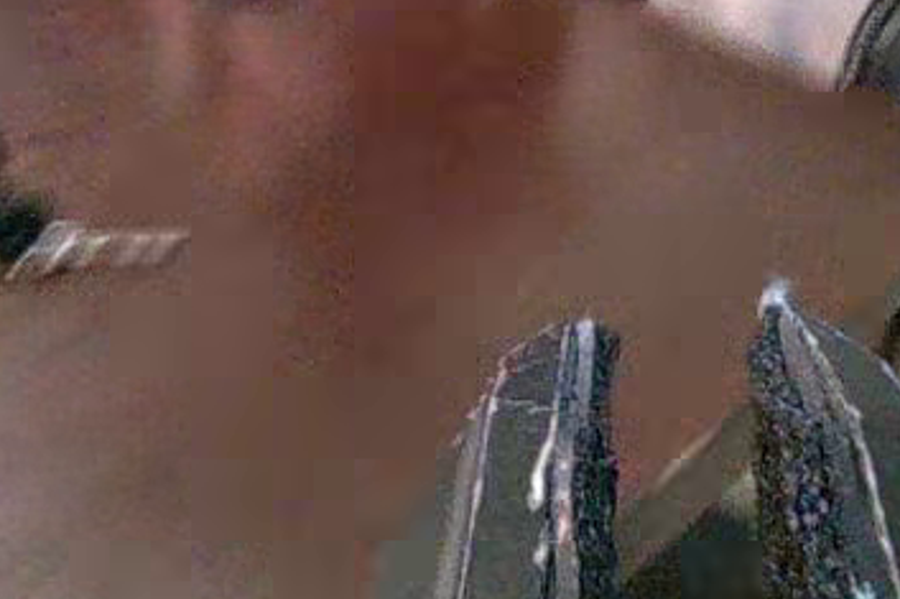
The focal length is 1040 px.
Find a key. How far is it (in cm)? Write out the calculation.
Location: (67, 248)
Edge pixels: (24, 252), (186, 234)
Size in the image = sqrt((186 - 24)**2 + (252 - 234)**2) = 163 px
Real size ~ 6.3 cm
Distance from the camera = focal length * real size / size in the image = 1040 * 6.3 / 163 = 40.2 cm
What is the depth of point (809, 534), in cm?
8.1
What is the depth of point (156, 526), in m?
0.302
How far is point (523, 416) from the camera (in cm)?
8.9
